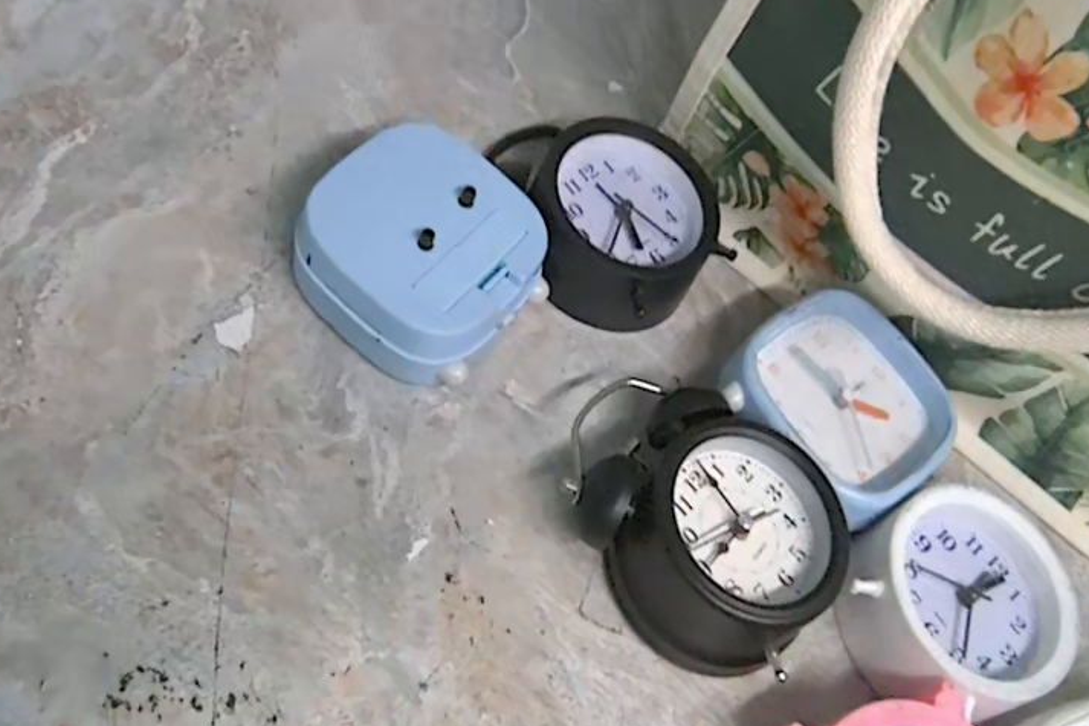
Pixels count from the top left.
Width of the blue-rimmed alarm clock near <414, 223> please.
It's about 9.3 centimeters across.

